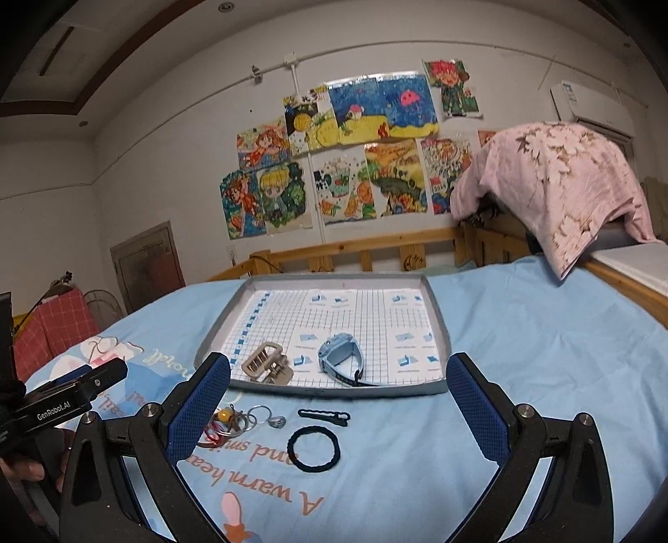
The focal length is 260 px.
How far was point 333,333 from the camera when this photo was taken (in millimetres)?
399

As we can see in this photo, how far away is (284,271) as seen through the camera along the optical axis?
135.0 cm

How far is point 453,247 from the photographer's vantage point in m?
1.16

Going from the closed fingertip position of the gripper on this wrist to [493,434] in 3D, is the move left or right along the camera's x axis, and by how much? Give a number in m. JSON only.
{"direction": "right", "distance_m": 0.048}

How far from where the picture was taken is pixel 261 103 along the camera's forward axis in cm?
112.0

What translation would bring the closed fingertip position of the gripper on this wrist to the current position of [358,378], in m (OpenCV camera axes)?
(0.026, 0.080, 0.168)

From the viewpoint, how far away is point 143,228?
150.1cm

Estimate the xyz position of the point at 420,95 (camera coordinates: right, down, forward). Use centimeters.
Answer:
(41.6, -92.8, 98.0)

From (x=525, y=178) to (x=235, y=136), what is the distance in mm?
1385

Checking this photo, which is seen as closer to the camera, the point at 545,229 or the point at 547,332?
the point at 547,332

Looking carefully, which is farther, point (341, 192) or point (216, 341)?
point (341, 192)

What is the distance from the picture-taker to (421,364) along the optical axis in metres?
0.33

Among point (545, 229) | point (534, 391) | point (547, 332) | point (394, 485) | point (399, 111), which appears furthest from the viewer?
point (399, 111)

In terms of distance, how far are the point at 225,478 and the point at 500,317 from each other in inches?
16.37

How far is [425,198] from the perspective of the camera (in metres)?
1.14

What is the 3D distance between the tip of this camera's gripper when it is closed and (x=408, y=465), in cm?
14.9

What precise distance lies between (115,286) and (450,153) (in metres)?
2.80

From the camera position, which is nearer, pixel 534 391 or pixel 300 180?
pixel 534 391

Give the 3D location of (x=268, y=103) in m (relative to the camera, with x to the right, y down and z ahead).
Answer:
(-0.370, -0.968, 1.116)

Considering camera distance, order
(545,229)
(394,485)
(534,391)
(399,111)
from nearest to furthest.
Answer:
(394,485) → (534,391) → (545,229) → (399,111)

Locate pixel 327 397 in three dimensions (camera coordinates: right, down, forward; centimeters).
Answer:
(-1.1, 14.3, 29.7)

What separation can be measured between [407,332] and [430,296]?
0.08 m

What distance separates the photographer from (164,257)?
1530 mm

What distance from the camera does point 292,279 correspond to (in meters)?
0.51

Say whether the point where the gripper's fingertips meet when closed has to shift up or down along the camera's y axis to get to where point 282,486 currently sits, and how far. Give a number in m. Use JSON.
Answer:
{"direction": "down", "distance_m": 0.142}

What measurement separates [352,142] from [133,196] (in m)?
1.68

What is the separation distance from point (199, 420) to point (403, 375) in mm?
288
